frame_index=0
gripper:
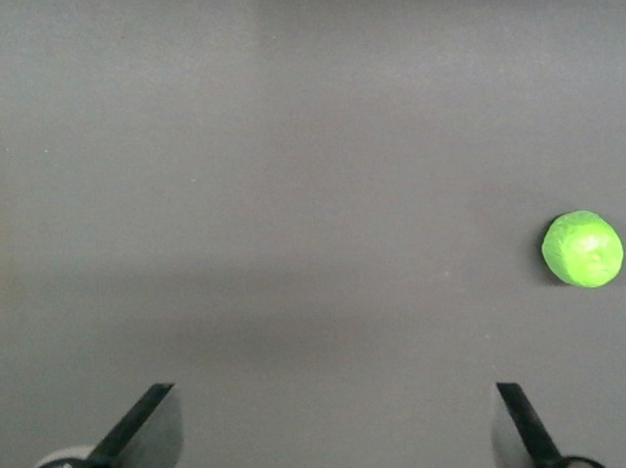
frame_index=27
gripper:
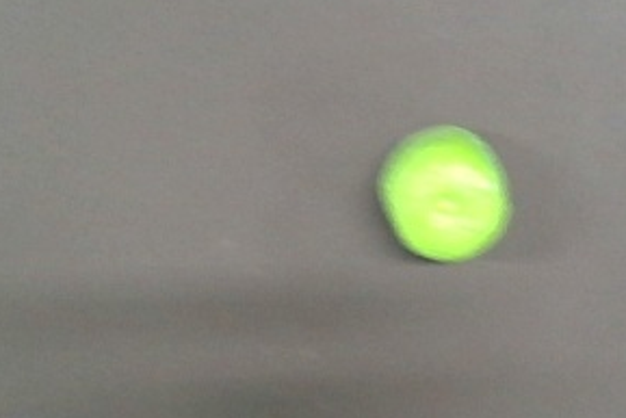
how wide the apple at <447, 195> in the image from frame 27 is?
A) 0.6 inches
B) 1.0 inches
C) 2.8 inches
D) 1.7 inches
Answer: C
